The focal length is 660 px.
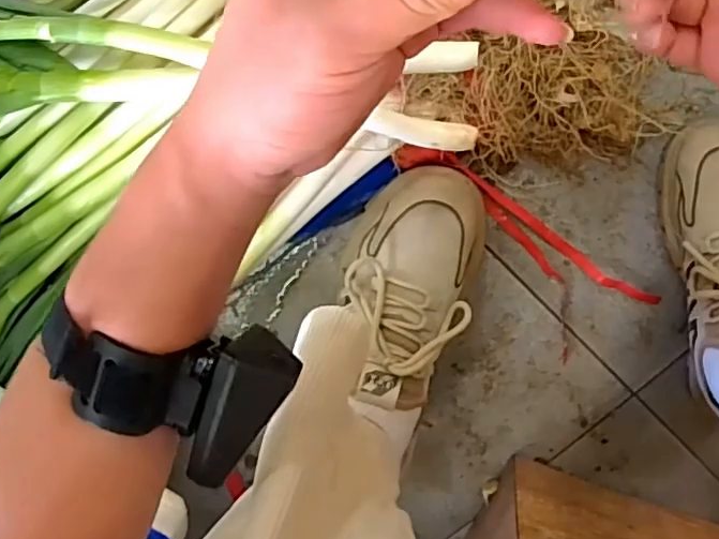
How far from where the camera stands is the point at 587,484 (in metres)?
0.616

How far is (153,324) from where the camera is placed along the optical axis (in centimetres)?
23.8

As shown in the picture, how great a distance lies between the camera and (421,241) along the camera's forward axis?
519 millimetres

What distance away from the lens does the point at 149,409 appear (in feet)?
0.821

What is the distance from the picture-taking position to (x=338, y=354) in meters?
0.364

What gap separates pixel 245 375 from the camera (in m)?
0.258

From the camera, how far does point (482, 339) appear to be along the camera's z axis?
1.947 feet

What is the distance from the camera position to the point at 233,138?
0.205 metres

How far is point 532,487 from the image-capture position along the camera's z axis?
57.8cm
